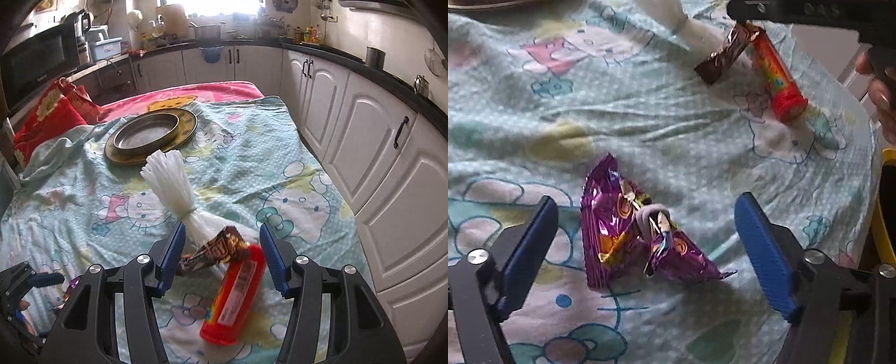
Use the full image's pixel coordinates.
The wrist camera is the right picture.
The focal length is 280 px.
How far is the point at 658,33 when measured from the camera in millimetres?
227

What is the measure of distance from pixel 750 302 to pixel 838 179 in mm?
138

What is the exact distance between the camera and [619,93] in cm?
18.4

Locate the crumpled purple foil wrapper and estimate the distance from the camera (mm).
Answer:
(633, 229), 124 mm

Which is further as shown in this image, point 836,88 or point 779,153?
point 836,88

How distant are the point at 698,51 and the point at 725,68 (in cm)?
3.1

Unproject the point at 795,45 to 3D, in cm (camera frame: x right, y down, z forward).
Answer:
(17.1, -17.3, 31.9)

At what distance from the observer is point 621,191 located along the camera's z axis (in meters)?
0.133

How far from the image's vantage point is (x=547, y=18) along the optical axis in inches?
8.11

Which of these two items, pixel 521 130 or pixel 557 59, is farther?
pixel 557 59

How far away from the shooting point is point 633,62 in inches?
8.22

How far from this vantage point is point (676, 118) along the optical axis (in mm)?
189

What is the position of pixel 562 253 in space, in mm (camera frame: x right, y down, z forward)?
(-50, 36, 122)

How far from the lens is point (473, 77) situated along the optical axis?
0.152 m

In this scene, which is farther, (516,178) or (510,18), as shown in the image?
(510,18)

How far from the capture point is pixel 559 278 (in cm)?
11.5

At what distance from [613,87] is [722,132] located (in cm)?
8.3

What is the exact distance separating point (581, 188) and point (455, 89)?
0.387ft
